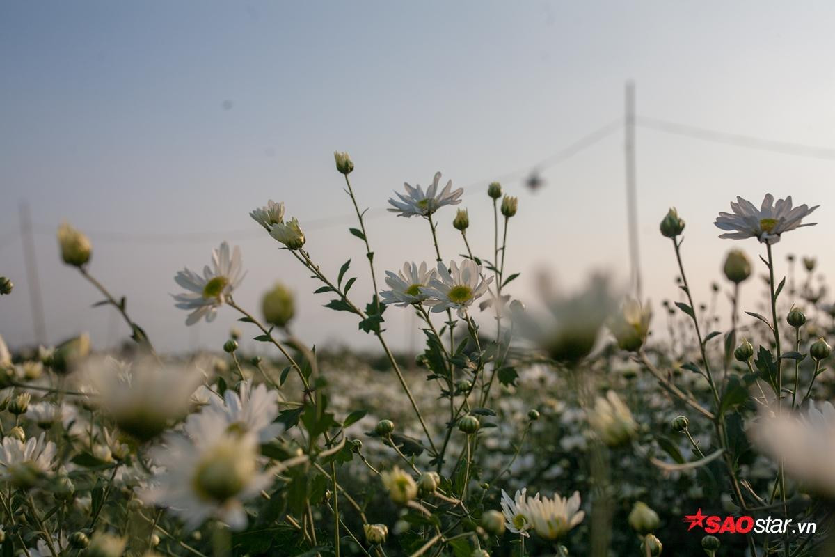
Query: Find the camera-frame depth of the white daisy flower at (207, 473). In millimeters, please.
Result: 290 mm.
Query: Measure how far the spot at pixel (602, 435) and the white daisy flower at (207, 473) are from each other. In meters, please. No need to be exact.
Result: 0.15 m.
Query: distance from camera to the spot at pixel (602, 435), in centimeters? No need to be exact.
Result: 33 cm.
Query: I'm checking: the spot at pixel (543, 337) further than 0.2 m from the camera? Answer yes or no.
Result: Yes.
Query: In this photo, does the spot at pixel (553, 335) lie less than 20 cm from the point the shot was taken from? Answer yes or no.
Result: No.
